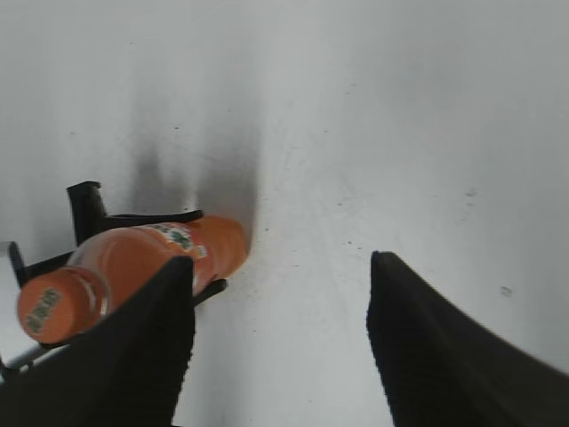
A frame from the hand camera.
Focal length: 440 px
What lateral offset do the fingertips have to make up to be aligned with the cap at x=50, y=308?
Answer:
9.8 cm to the left.
State whether the bottle at x=133, y=262 appears left or right of the gripper.
Answer:
Left.
I'd like the distance from the camera to the bottle at x=133, y=262.
Answer:
23.3 cm.
